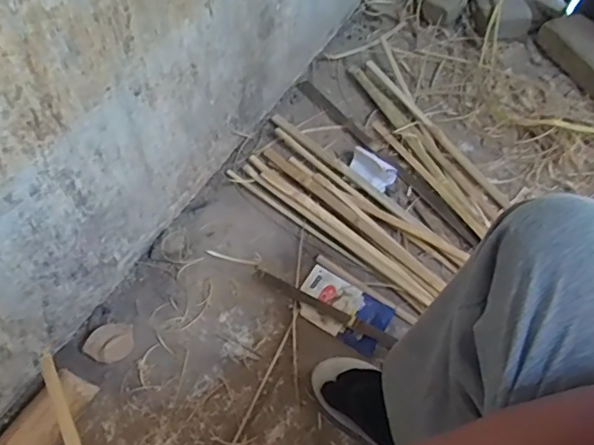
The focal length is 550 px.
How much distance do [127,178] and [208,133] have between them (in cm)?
19.7

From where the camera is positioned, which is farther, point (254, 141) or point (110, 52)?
point (254, 141)

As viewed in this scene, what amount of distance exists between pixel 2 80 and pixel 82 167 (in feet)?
0.570

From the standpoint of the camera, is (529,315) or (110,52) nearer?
(529,315)

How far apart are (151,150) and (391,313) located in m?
0.439

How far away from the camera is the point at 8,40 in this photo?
0.517 m

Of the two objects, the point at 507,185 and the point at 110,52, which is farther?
the point at 507,185

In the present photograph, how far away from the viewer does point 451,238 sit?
0.936 meters

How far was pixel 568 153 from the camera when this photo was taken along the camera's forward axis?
3.332 ft

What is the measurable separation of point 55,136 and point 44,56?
9.7 cm

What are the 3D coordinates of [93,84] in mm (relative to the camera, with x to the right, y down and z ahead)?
(-235, -160, 640)

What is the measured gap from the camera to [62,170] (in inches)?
26.02

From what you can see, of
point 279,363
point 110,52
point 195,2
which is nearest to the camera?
point 110,52

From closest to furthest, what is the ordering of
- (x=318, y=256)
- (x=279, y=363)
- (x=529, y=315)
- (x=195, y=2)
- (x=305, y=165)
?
(x=529, y=315) → (x=195, y=2) → (x=279, y=363) → (x=318, y=256) → (x=305, y=165)

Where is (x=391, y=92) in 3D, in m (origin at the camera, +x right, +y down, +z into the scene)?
(0.191, -0.261, 1.114)

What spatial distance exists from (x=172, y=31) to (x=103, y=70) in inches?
4.92

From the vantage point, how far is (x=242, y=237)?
941 millimetres

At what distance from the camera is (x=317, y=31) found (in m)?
1.131

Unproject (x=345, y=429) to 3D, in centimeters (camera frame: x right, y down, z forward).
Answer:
(6.8, 28.9, 77.2)

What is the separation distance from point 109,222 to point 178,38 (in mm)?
276

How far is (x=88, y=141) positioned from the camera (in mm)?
678

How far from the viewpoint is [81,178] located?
2.282 feet

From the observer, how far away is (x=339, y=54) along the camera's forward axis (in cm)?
119.0
